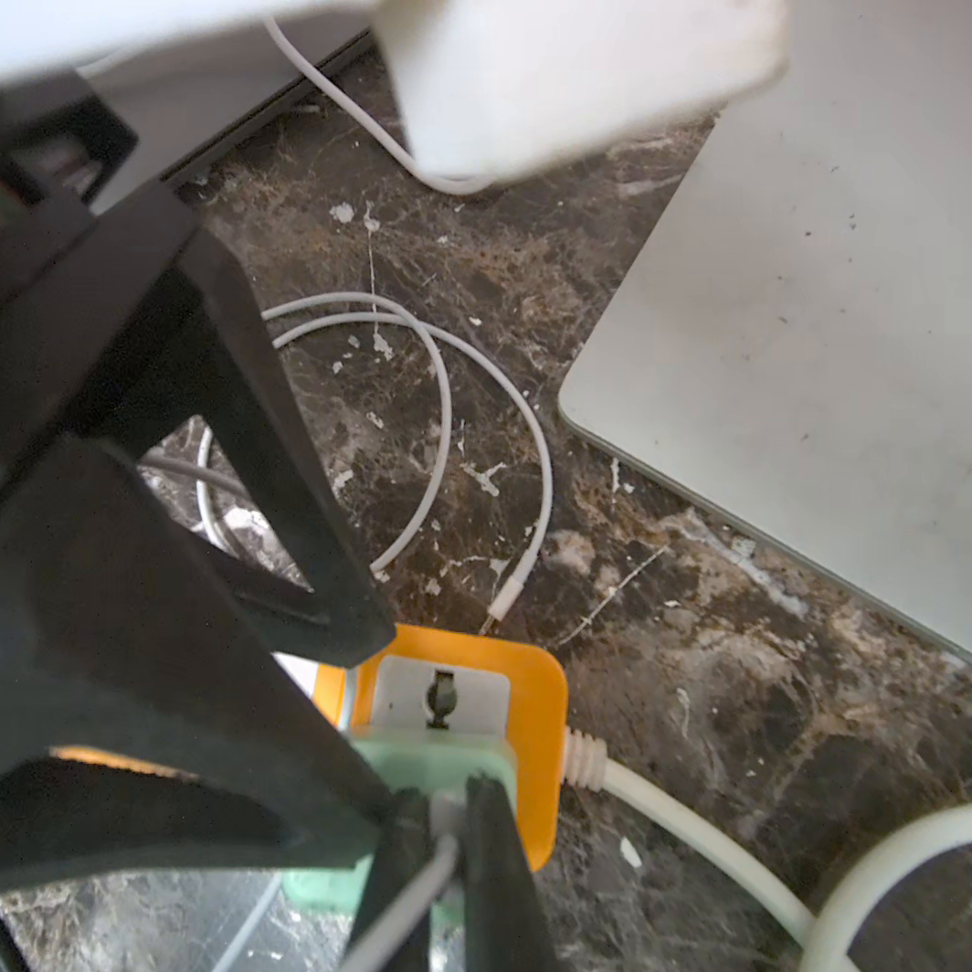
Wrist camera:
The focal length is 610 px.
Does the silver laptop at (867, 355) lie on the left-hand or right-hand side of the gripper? Pretty sure it's right.
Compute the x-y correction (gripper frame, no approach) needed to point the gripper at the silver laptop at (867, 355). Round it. Move 12 cm right and 3 cm up.
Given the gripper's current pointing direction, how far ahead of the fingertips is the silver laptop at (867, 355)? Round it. 12 cm forward.
